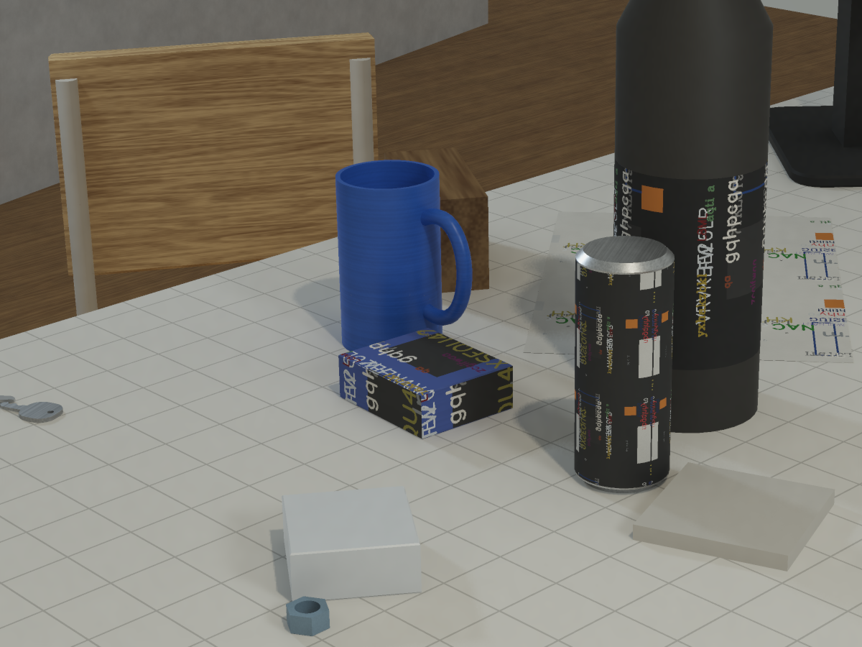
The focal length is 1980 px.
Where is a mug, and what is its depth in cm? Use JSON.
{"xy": [395, 252], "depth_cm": 125.3}
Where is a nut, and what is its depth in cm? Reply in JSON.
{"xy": [307, 616], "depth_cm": 94.9}
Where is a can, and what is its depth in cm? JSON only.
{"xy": [623, 363], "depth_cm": 105.7}
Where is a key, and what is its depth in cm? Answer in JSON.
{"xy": [35, 411], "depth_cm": 120.5}
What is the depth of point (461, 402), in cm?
117.2
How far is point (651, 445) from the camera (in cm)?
107.8
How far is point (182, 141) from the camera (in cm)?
258.4
